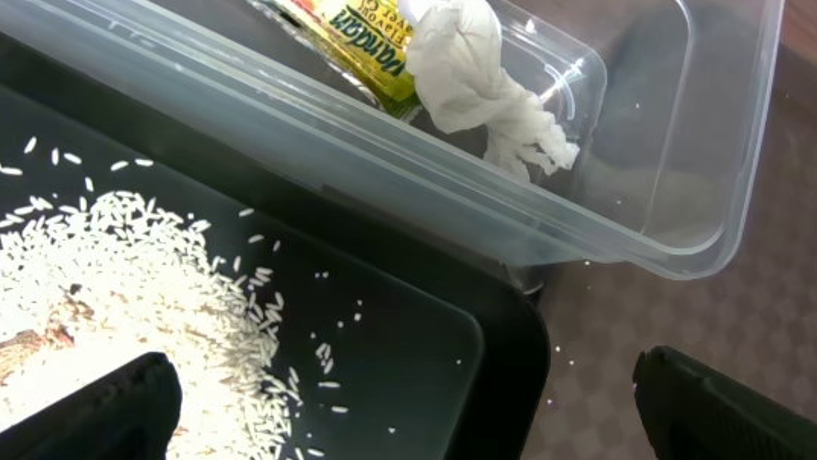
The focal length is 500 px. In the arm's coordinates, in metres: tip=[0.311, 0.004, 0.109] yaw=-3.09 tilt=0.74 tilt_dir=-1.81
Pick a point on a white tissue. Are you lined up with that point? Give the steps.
White tissue: pixel (469, 93)
Spot straight below the gripper: (329, 350)
Gap right in the image ≈ 0.044 m
Gap up in the image ≈ 0.098 m
Image right, in the arm's axes = (cos(yaw), sin(yaw)) = (cos(-3.09), sin(-3.09)) = (-0.999, -0.052)
Image up, in the arm's axes = (-sin(yaw), cos(yaw)) = (0.052, -0.999)
Move = gap right × image right + gap up × image up = 0.044 × (-0.999, -0.052) + 0.098 × (0.052, -0.999) = (-0.039, -0.100) m
New position = tip + move = (0.311, 0.004) + (-0.039, -0.100) = (0.272, -0.096) m
Length of the move = √((-0.039)² + (-0.100)²) = 0.107 m
Lined up (within 0.02 m)? 0.107 ≥ 0.02, so no
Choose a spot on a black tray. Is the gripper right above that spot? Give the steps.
Black tray: pixel (441, 355)
Spot straight below the gripper: (329, 350)
Gap right in the image ≈ 0.049 m
Gap up in the image ≈ -0.003 m
Image right, in the arm's axes = (cos(yaw), sin(yaw)) = (cos(-3.09), sin(-3.09)) = (-0.999, -0.052)
Image up, in the arm's axes = (-sin(yaw), cos(yaw)) = (0.052, -0.999)
Move = gap right × image right + gap up × image up = 0.049 × (-0.999, -0.052) + (-0.003) × (0.052, -0.999) = (-0.049, 0.000) m
New position = tip + move = (0.311, 0.004) + (-0.049, 0.000) = (0.262, 0.004) m
Length of the move = √((-0.049)² + 0.000²) = 0.049 m
Lined up (within 0.02 m)? 0.049 ≥ 0.02, so no
